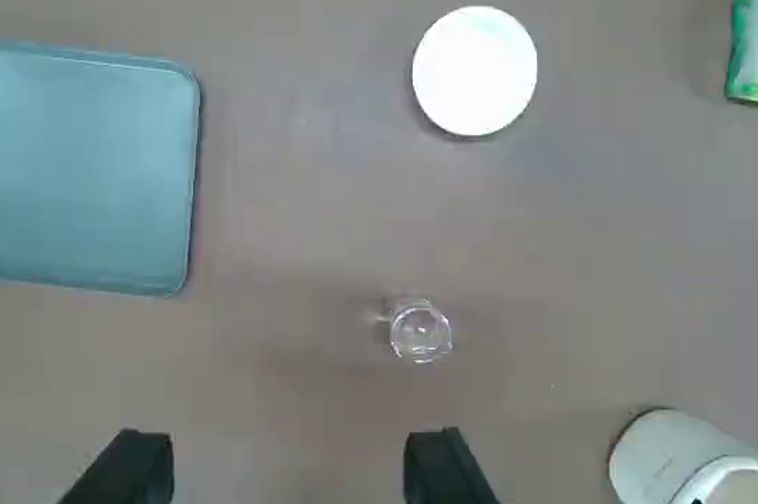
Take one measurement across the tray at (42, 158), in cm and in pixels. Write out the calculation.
Actual size: about 25.6 cm
Edges: (16, 280), (42, 45)
Apparent size = sqrt((42 - 16)^2 + (280 - 45)^2) = 236 px
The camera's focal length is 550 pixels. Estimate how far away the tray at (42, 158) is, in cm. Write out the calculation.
Distance = focal length * actual size / apparent size = 550 * 25.6 / 236 = 59.7 cm
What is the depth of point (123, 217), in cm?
59.1
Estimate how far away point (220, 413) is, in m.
0.634
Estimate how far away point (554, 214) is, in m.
0.586
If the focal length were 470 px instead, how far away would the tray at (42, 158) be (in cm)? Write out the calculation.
Distance = focal length * actual size / apparent size = 470 * 25.6 / 236 = 51.0 cm
